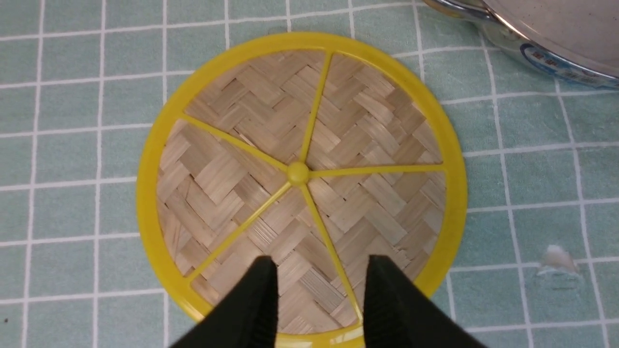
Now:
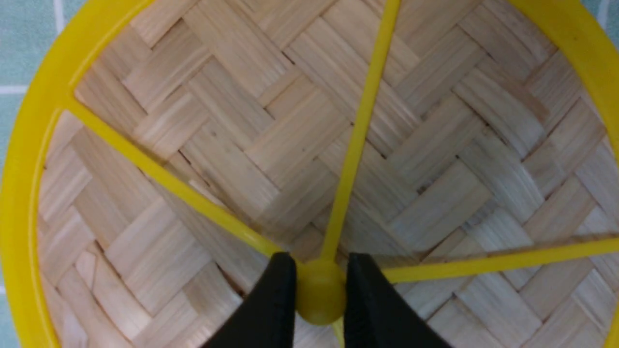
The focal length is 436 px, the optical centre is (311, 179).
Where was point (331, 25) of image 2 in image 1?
[300, 77]
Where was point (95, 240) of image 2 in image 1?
[190, 174]
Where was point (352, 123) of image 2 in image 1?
[310, 112]
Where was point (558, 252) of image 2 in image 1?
[408, 167]
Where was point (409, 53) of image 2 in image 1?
[333, 86]
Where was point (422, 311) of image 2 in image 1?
[346, 193]
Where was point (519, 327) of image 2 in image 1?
[395, 203]
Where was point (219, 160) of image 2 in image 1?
[251, 130]
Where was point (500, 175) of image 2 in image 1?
[377, 133]
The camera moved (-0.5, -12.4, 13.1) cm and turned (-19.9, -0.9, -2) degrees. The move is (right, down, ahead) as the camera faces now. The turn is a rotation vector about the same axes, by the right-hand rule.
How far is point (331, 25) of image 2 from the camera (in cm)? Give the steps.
Match in image 1: (300, 77)
Lens distortion: small
Without the rotation = (300, 77) rotated by (19.9, 0.9, 2) degrees = (313, -105)
Parallax in y = -105 - 25 = -130 px
Pixels from centre = -105 - 179 = -284 px
Depth = (focal length · move down - pixels from centre · move ahead) / parallax = (436 · (-12.4) - (-284) · 13.1) / (-130) = (-5406.4 - (-3720.4)) / (-130) = -1686 / (-130) = 13.0 cm
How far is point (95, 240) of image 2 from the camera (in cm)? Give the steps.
Match in image 1: (190, 174)
Lens distortion: small
Without the rotation = (190, 174) rotated by (19.9, 0.9, 2) degrees = (192, 11)
Parallax in y = 11 - 240 = -229 px
Pixels from centre = 11 - 179 = -168 px
Depth = (focal length · move down - pixels from centre · move ahead) / parallax = (436 · (-12.4) - (-168) · 13.1) / (-229) = (-5406.4 - (-2200.8)) / (-229) = -3205.6 / (-229) = 14.0 cm
